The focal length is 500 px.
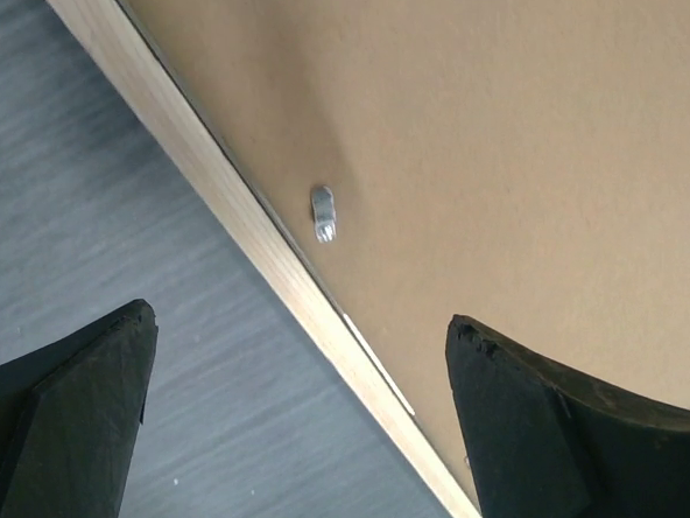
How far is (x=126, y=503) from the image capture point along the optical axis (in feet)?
0.831

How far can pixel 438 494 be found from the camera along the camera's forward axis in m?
0.315

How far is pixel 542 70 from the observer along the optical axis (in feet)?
0.629

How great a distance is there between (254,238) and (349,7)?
3.30 inches

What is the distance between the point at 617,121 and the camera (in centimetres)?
21.6

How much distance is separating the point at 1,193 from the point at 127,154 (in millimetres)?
43

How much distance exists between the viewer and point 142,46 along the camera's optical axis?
14.3cm

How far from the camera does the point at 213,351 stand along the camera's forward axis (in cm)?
22.1

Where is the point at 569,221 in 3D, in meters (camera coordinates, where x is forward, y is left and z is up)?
(0.236, -0.102, 0.017)

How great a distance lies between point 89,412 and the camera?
0.321 ft

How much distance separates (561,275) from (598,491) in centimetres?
19.4

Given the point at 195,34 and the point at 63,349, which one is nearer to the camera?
the point at 63,349

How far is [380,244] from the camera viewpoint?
0.691 feet

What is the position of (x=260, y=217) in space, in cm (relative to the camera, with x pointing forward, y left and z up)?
(18.1, 3.1, 1.5)

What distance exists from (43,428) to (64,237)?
0.368ft

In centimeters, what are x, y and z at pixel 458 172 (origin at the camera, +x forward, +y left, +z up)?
(20.4, -4.5, 3.5)

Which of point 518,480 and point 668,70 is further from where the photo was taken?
point 668,70

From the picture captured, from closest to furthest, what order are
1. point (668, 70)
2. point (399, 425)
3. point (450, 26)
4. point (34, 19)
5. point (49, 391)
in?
point (49, 391) → point (34, 19) → point (450, 26) → point (668, 70) → point (399, 425)

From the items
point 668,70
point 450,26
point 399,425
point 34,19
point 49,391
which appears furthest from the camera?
point 399,425

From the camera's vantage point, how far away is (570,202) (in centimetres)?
23.0

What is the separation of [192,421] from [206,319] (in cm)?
6.1

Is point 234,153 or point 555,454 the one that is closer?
point 555,454

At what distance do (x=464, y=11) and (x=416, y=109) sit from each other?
0.035 m
